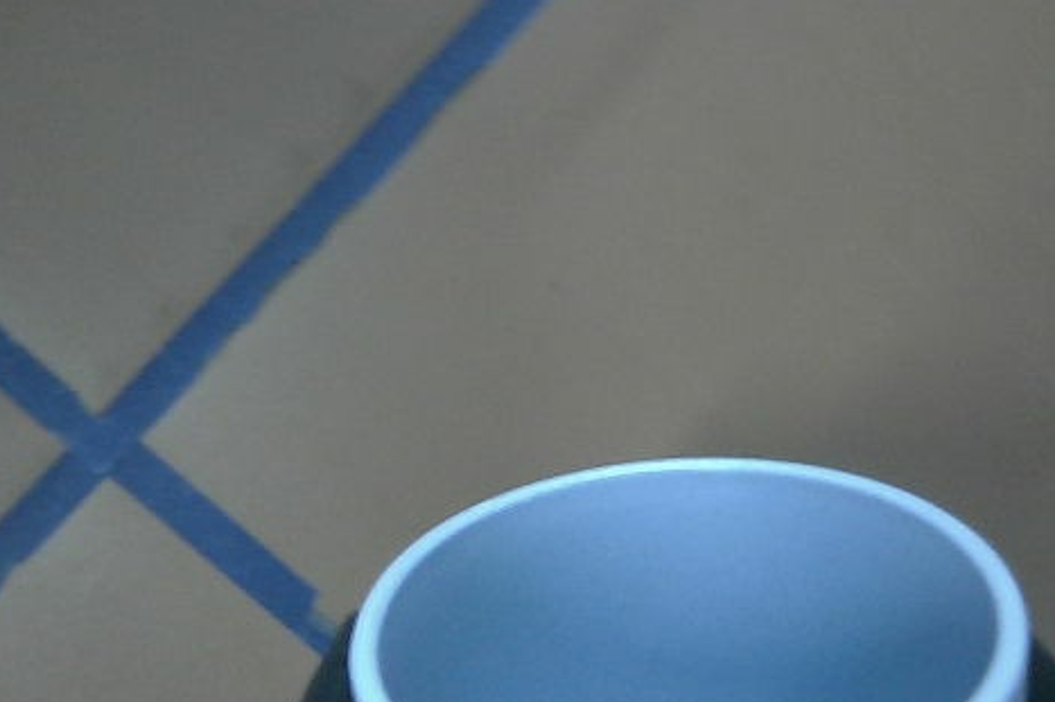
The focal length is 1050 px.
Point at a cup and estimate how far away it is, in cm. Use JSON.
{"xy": [663, 630], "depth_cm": 16.7}
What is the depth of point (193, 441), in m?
0.217
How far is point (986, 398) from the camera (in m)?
0.239
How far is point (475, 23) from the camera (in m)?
0.227
